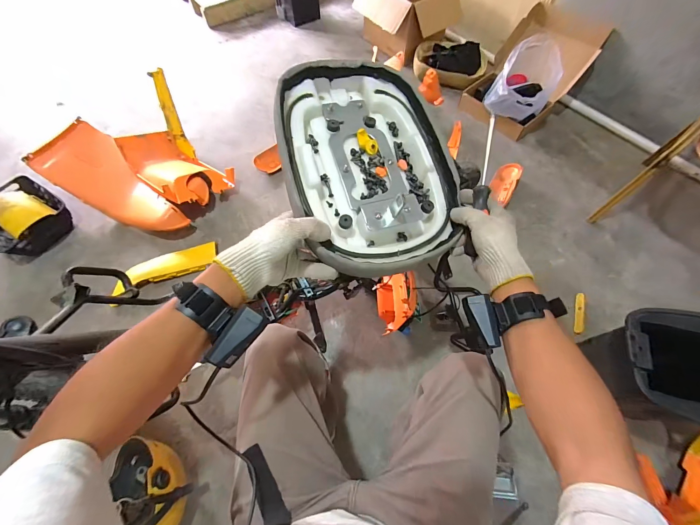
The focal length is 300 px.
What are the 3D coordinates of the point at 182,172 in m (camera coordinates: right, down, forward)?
(-0.729, -0.391, 1.284)

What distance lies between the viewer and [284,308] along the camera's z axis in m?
0.827

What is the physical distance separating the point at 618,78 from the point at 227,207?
1.943 metres

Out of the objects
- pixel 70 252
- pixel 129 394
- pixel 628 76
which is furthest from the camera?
pixel 628 76

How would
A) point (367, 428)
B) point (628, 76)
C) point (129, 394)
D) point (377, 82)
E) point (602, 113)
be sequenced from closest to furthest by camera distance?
point (129, 394) → point (377, 82) → point (367, 428) → point (628, 76) → point (602, 113)

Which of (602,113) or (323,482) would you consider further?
(602,113)

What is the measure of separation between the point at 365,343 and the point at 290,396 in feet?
1.729

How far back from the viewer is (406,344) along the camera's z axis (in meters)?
0.996

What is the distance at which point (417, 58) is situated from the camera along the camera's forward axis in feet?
5.355

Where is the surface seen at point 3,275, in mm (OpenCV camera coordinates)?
(-1275, 47, 1088)

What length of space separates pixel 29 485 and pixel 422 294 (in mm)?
998

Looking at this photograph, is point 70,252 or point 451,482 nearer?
point 451,482

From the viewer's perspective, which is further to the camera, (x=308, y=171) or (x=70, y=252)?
(x=70, y=252)

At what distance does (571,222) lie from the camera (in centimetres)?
120.3

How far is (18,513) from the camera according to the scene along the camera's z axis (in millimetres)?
194

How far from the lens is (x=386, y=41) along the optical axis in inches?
63.11

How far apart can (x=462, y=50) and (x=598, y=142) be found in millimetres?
821

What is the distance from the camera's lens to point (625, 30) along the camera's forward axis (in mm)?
1318

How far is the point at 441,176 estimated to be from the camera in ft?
1.669

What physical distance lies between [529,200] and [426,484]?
47.73 inches

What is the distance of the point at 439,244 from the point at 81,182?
4.983 feet

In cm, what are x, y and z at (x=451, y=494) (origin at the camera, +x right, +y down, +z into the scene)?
(15.2, 34.6, 44.1)

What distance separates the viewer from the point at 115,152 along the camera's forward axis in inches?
52.78
